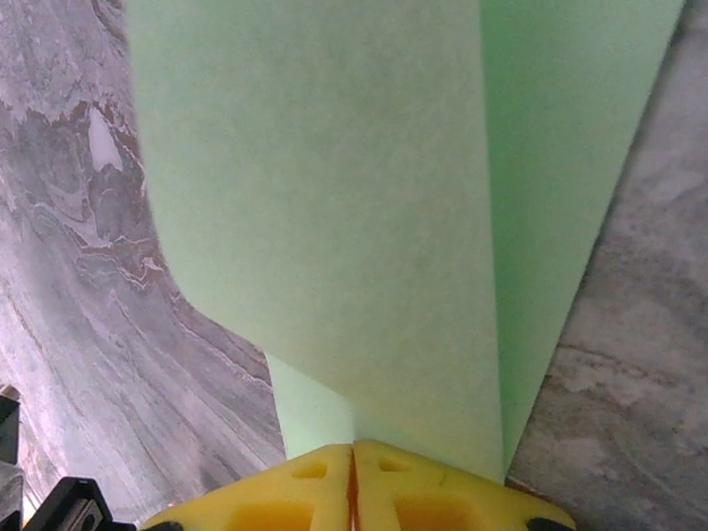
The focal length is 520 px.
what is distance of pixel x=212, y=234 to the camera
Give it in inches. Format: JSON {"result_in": 4.1}
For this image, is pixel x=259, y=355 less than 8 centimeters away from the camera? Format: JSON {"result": false}
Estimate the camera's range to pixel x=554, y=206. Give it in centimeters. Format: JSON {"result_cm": 5.6}
